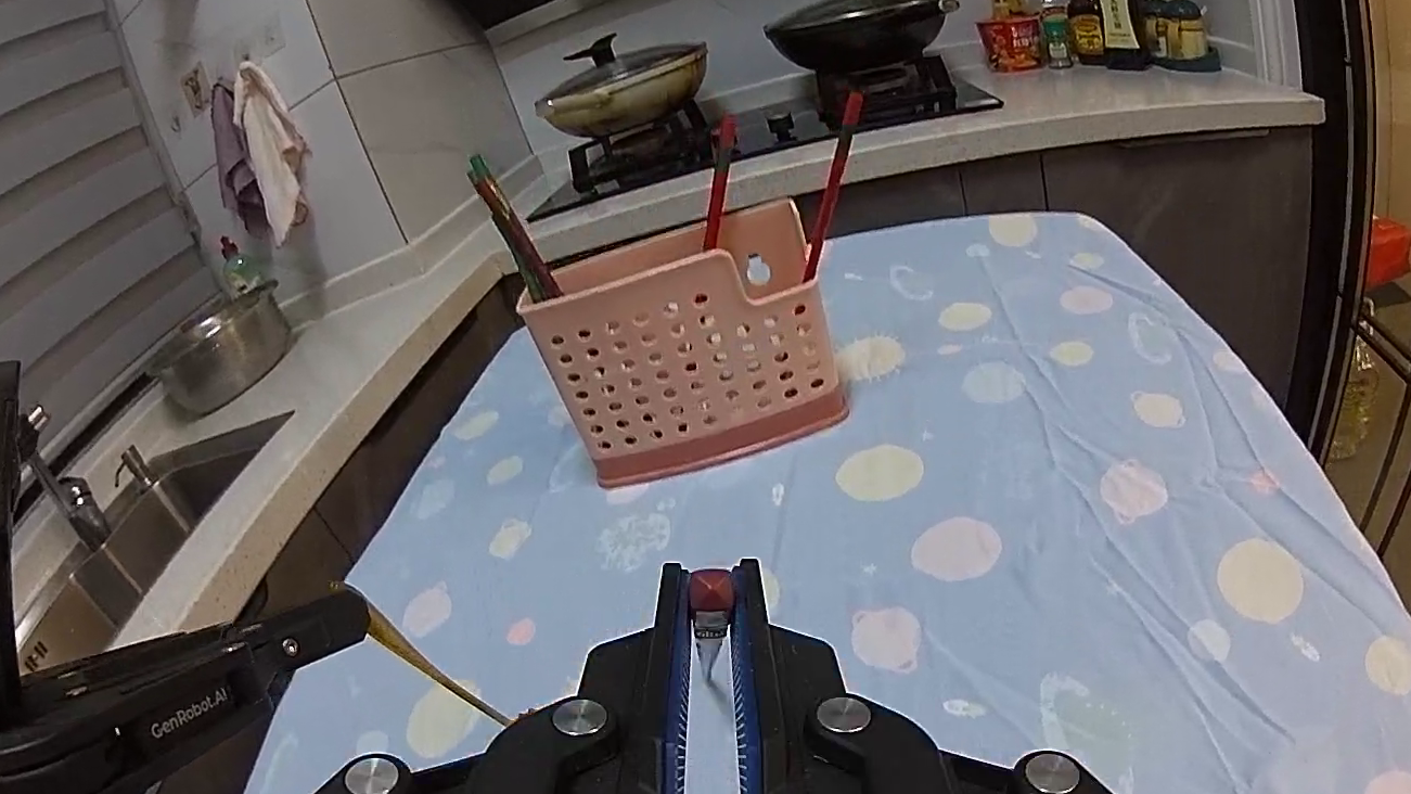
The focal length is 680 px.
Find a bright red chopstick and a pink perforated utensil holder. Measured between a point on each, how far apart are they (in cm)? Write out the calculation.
Bright red chopstick: pixel (857, 99), depth ≈ 37.0 cm
Pink perforated utensil holder: pixel (682, 359), depth ≈ 42.5 cm
Gap across the image ≈ 18.9 cm
Depth gap = 42.5 - 37.0 = 5.5 cm
Total distance = √(gap across the image² + depth gap²) = √(18.9² + 5.5²) = 19.7 cm
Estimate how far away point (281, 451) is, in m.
0.582
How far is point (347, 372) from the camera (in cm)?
71.9
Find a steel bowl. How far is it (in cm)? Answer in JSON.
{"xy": [218, 354], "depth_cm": 80.9}
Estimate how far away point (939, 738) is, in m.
0.257
